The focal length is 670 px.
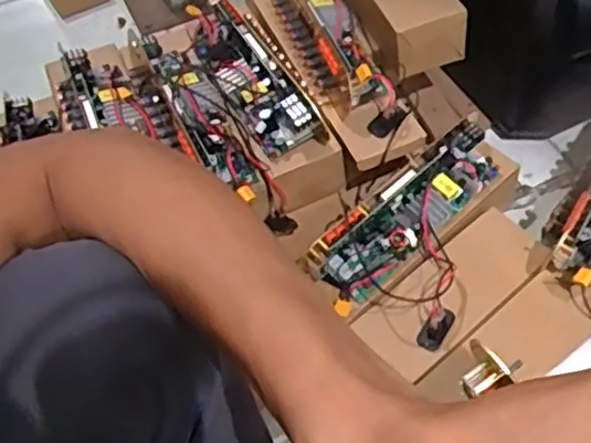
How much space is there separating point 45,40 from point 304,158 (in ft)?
2.080

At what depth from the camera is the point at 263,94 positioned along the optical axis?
756 millimetres

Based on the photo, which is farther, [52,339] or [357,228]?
[357,228]

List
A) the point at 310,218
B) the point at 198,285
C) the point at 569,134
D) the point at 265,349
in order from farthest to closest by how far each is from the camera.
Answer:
the point at 569,134 > the point at 310,218 > the point at 198,285 > the point at 265,349

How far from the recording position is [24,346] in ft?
0.836

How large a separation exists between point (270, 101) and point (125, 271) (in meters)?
0.496

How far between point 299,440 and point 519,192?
0.738 metres

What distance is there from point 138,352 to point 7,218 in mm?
82

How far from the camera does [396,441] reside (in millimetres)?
171

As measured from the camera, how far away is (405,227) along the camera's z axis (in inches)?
29.64

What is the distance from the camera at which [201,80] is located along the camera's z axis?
0.794 meters

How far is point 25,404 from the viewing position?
0.255 metres

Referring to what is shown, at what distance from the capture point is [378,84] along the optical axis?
779 mm

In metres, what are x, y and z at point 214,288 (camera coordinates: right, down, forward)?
(-0.028, 0.024, 0.243)

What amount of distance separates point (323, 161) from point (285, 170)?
1.72 inches

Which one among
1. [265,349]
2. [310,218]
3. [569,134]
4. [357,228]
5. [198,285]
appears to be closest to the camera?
[265,349]

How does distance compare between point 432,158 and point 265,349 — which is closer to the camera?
point 265,349

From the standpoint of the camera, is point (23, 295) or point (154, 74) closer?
point (23, 295)

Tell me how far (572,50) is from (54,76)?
650 mm

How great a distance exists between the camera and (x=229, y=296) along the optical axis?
0.780ft

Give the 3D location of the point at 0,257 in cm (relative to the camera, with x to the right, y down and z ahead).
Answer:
(-11.8, 1.4, 28.0)

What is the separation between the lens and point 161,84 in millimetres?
763

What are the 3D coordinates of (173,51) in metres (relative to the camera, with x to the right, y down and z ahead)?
(-0.150, -0.211, 0.840)
